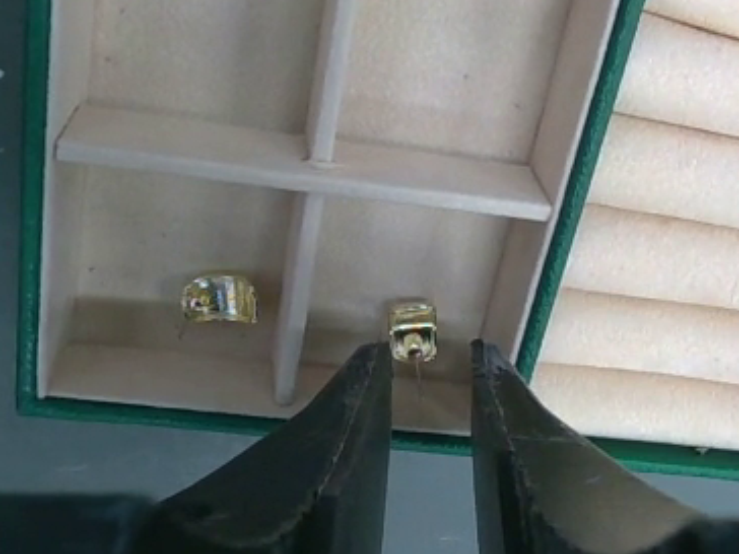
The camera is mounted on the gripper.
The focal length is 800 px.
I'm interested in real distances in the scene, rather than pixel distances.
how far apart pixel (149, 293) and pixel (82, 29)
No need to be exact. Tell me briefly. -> The 3D distance between pixel (149, 293) and pixel (82, 29) comes to 0.05 meters.
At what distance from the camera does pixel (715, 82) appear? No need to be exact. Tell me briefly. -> The distance between the lens and pixel (715, 82) is 0.13 meters.
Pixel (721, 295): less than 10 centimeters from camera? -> no
